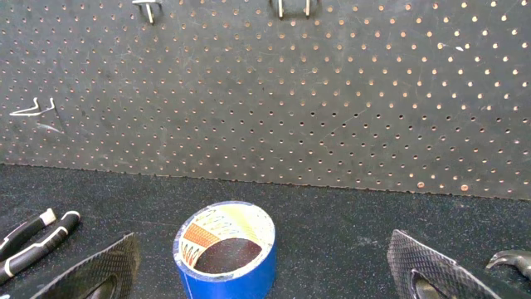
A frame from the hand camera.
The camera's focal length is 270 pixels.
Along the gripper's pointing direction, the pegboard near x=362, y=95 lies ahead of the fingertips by 23.8 cm.
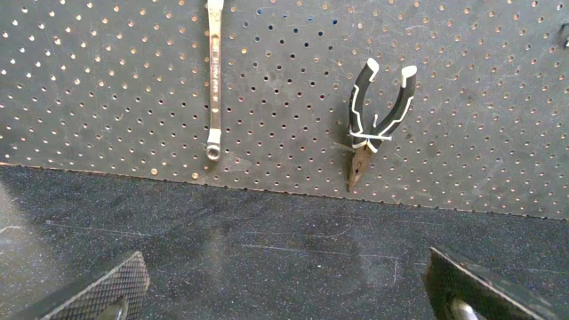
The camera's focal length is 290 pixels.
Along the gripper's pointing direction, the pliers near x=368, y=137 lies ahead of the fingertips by 22.4 cm.
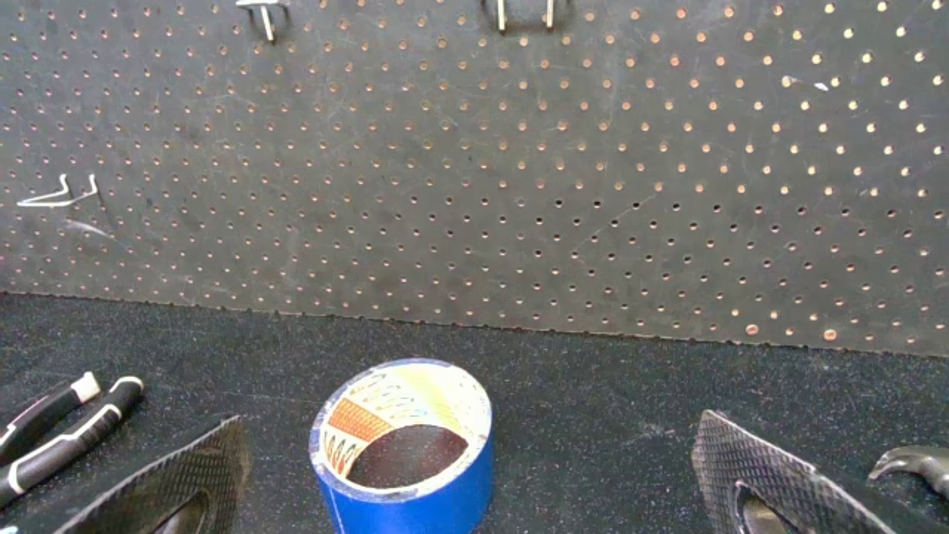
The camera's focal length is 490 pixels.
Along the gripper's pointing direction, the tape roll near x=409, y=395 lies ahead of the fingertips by 14.0 cm.
